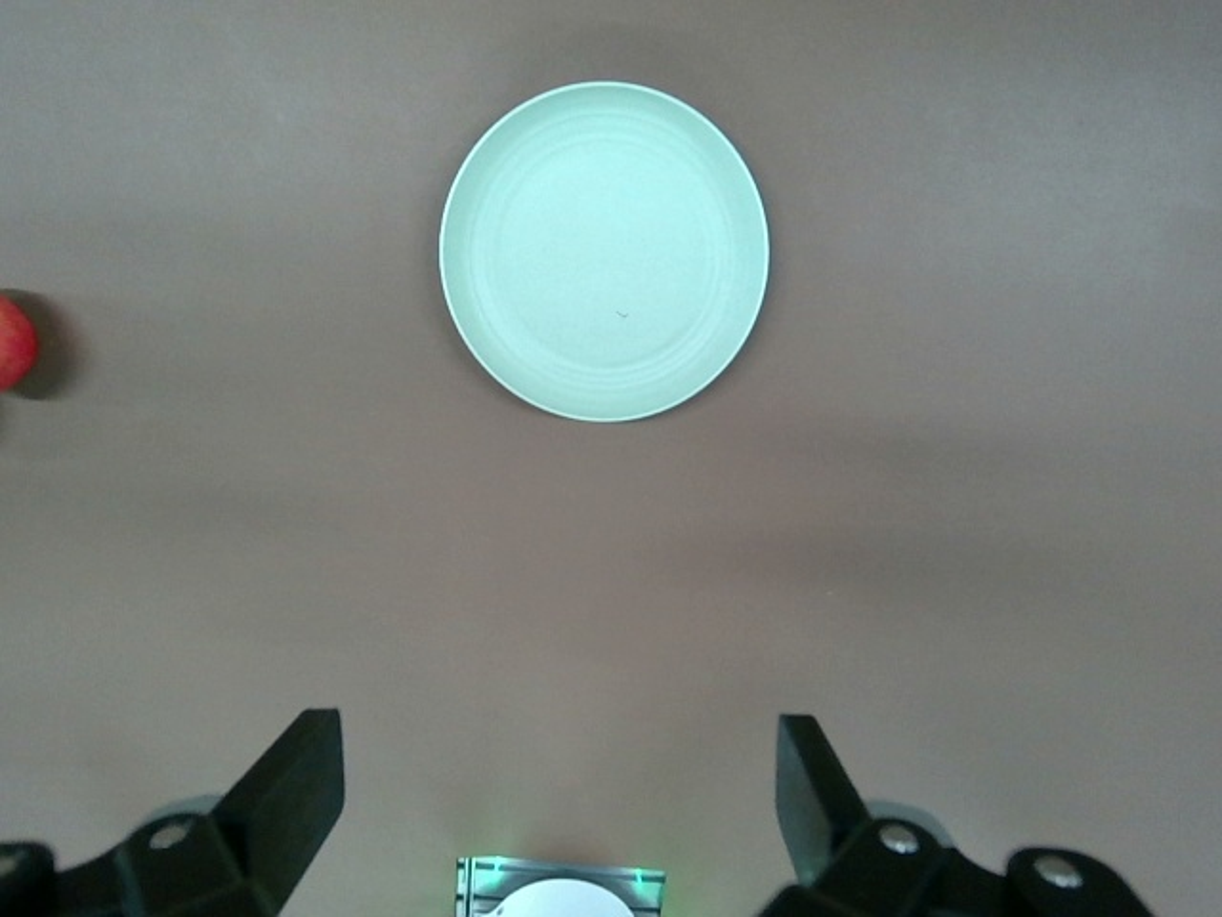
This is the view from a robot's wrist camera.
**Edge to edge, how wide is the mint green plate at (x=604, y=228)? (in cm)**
22.8 centimeters or so.

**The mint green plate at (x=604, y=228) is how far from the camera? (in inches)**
20.4 inches from the camera.

